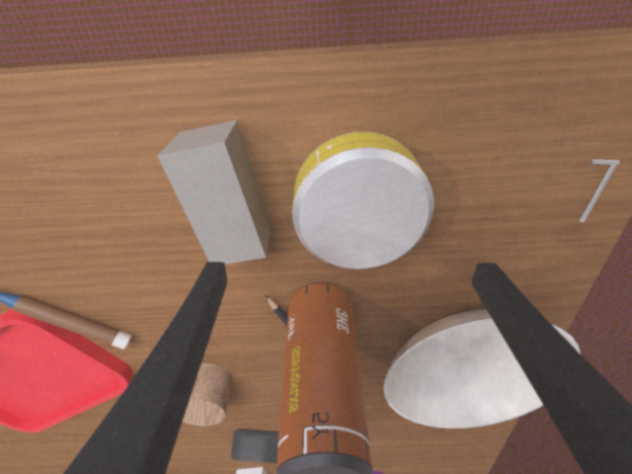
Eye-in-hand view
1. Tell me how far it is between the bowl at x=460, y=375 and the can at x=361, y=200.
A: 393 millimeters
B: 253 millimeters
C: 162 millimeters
B: 253 millimeters
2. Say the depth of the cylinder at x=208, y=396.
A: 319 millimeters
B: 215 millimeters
A: 319 millimeters
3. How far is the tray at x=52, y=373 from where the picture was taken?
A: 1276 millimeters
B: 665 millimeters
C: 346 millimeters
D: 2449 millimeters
C: 346 millimeters
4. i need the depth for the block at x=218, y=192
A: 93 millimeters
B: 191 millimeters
B: 191 millimeters
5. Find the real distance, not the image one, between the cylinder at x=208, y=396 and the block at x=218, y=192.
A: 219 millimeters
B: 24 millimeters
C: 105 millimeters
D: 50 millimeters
A: 219 millimeters
